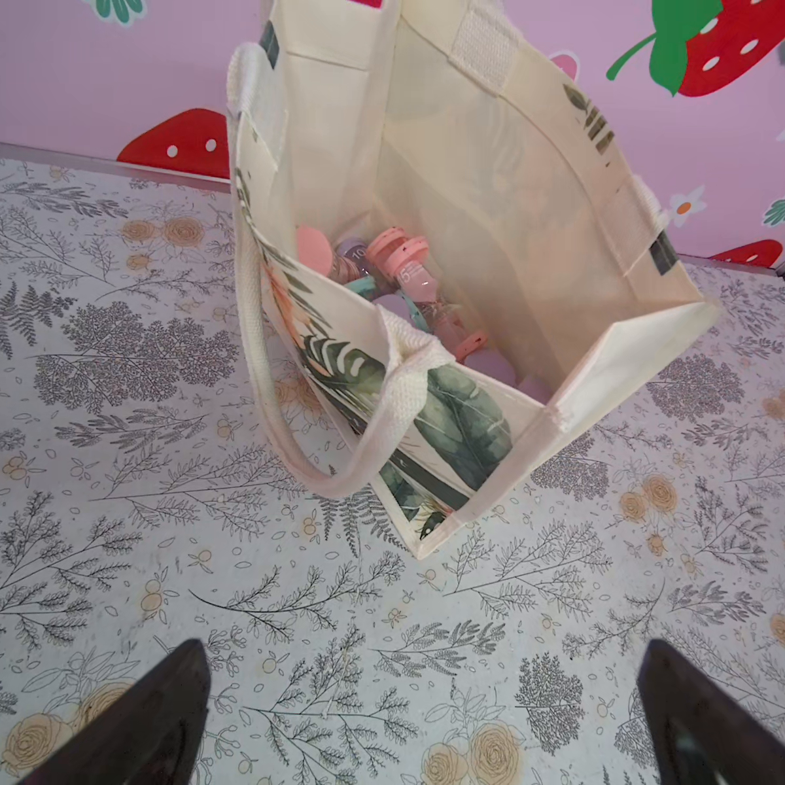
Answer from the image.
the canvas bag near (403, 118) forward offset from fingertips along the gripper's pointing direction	33.7 cm
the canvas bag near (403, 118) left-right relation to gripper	left
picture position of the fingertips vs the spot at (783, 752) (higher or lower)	higher
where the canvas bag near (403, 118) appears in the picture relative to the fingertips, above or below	above
